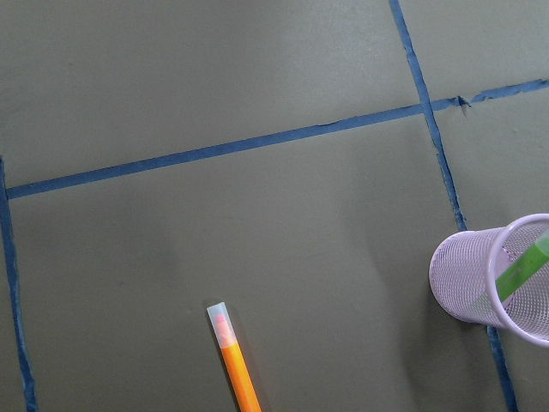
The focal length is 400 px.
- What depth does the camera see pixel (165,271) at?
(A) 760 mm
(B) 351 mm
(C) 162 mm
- B
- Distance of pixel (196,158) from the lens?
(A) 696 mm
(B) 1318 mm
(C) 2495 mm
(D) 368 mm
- D
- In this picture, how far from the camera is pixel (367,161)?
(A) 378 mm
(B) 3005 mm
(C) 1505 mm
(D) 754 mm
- A
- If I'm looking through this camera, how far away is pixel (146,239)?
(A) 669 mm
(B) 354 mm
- B
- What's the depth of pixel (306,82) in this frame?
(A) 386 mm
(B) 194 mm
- A
